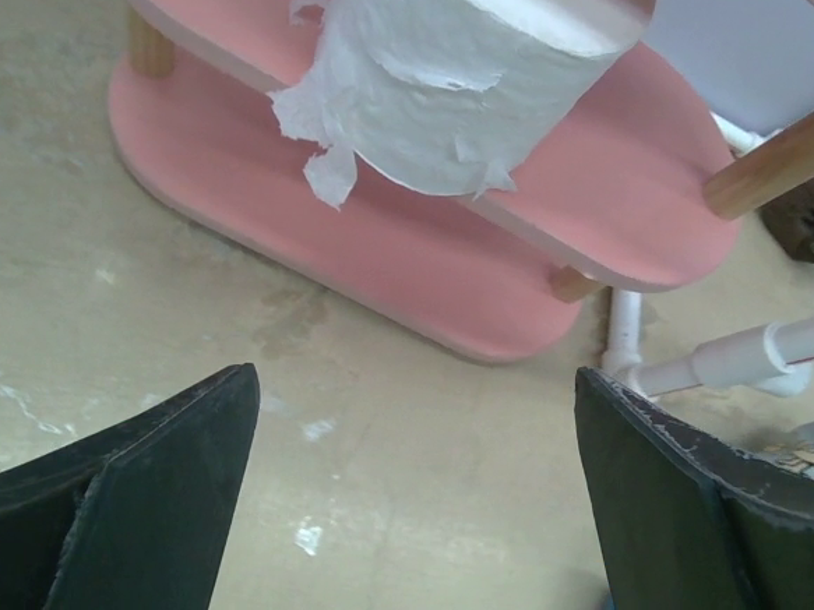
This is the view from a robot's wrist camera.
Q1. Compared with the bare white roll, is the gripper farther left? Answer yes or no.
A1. Yes.

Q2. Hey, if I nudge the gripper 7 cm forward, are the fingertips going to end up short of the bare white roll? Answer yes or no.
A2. Yes.

